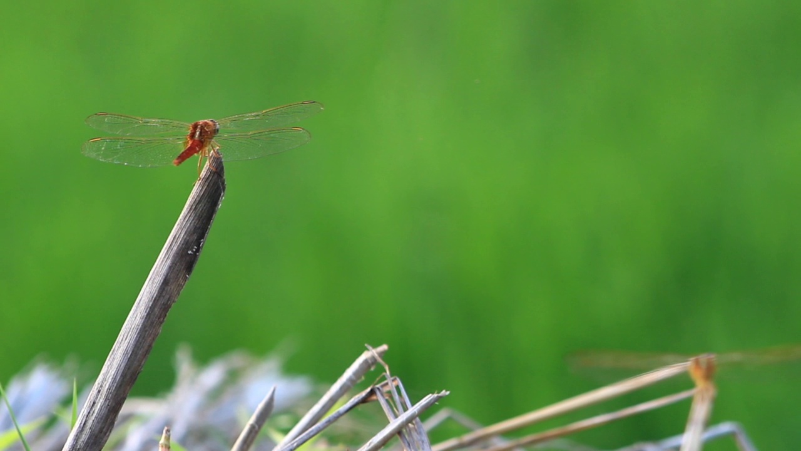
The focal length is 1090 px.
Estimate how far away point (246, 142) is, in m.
0.285
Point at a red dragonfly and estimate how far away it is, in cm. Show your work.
Position in the image: (197, 136)
Opposite edges: (83, 145), (322, 108)
Size in the image = sqrt((322 - 83)^2 + (145 - 108)^2) = 242 px
Physical size: about 6.3 cm
Depth = focal length * physical size / size in the image = 1090 * 6.3 / 242 = 28.4 cm
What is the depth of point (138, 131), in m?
0.289
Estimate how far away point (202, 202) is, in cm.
19.4
